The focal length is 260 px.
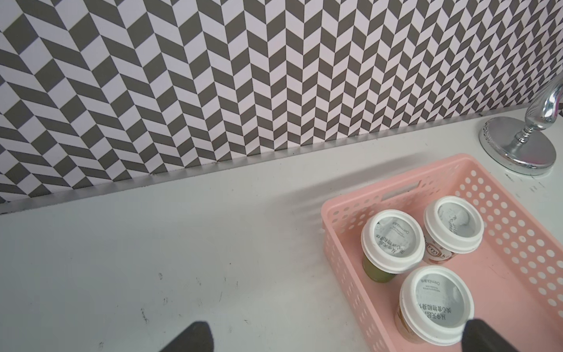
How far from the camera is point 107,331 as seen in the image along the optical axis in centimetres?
31.5

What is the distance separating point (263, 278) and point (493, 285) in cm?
31.3

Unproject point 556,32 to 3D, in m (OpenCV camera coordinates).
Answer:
(0.571, -0.283, 0.462)

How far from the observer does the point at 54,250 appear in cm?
37.9

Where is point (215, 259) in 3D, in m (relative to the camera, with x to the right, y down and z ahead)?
(-0.083, 0.104, 0.361)

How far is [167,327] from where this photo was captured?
314 millimetres

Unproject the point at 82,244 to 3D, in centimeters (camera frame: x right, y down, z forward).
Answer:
(-25.1, 8.3, 38.3)

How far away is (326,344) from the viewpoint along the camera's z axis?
0.957 feet

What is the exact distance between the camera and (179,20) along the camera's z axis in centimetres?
32.1

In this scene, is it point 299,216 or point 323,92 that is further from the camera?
point 323,92

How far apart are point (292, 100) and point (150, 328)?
1.112 ft

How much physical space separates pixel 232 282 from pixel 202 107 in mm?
233

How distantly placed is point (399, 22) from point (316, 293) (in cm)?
38.7

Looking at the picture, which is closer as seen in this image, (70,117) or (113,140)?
(70,117)

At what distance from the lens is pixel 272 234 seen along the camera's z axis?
0.381 meters

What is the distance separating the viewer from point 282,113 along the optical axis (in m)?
0.443

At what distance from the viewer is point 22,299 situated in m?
0.343

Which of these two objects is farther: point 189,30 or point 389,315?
point 189,30

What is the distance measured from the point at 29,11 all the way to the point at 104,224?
236 mm

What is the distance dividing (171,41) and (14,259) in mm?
313

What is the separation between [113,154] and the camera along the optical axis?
0.423 meters
